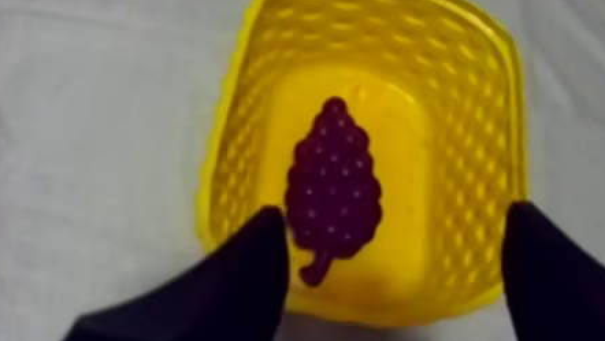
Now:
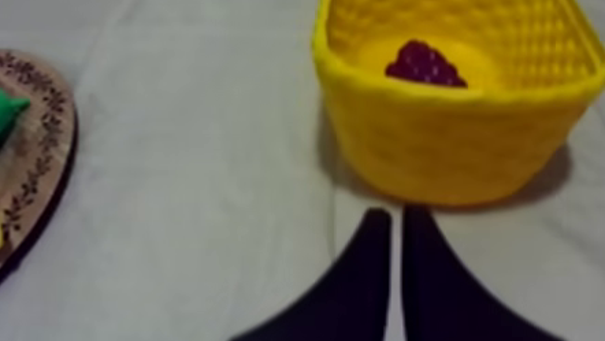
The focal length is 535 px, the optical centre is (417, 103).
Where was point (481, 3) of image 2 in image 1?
[428, 52]
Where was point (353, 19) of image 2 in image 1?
[274, 56]
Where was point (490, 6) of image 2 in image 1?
[438, 57]
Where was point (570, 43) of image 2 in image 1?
[502, 175]
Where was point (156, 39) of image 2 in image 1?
[66, 28]
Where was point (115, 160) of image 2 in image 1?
[20, 207]
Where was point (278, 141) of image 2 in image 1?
[178, 206]
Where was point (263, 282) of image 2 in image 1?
out of view
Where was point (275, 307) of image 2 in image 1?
out of view
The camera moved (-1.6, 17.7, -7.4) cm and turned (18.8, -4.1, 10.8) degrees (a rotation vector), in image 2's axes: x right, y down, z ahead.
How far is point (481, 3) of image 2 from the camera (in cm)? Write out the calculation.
Match in image 1: (428, 52)
Lens distortion: small
Corrected for the turn = (428, 52) rotated by (-18.8, 4.1, -10.8) degrees = (474, 224)
Parallax in y = 224 - 3 = 221 px
Pixels from centre = 224 - 103 = 121 px
Depth = (focal length * move down - pixels from centre * move ahead) / parallax = (535 * 17.7 - 121 * (-7.4)) / 221 = (9469.5 - (-895.4)) / 221 = 10364.9 / 221 = 46.9 cm
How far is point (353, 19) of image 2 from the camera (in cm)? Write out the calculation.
Match in image 1: (274, 56)
Lens distortion: small
Corrected for the turn = (274, 56) rotated by (-18.8, 4.1, -10.8) degrees = (321, 257)
Parallax in y = 257 - 19 = 238 px
Pixels from centre = 257 - 103 = 154 px
Depth = (focal length * move down - pixels from centre * move ahead) / parallax = (535 * 17.7 - 154 * (-7.4)) / 238 = (9469.5 - (-1139.6)) / 238 = 10609.1 / 238 = 44.6 cm
